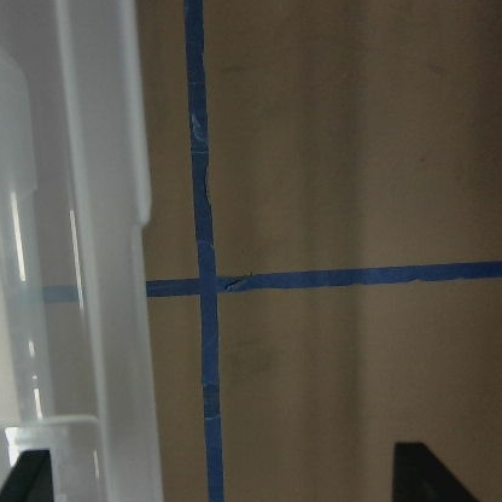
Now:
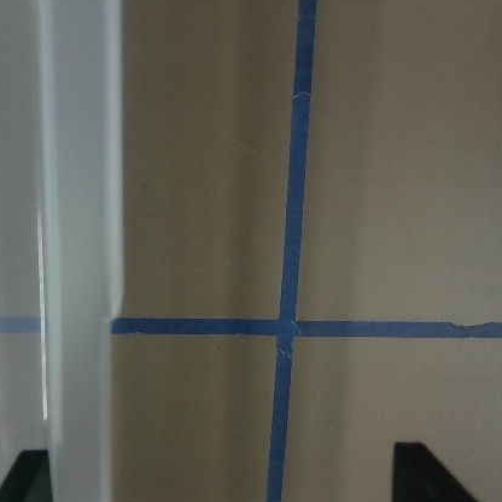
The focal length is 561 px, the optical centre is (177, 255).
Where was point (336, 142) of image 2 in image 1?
out of view
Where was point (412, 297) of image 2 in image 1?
out of view
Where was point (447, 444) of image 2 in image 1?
out of view
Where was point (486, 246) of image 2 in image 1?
out of view
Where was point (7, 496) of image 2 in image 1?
on the gripper
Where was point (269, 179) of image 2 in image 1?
out of view
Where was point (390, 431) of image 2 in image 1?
out of view
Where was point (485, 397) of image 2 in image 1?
out of view
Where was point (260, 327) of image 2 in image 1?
out of view
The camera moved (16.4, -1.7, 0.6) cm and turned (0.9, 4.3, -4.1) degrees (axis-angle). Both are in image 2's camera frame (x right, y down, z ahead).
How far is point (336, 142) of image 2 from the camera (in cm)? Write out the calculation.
Match in image 1: out of view, so can't triangulate
Estimated depth: about 32.1 cm
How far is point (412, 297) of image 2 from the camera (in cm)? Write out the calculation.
Match in image 1: out of view, so can't triangulate
Estimated depth: about 34.2 cm
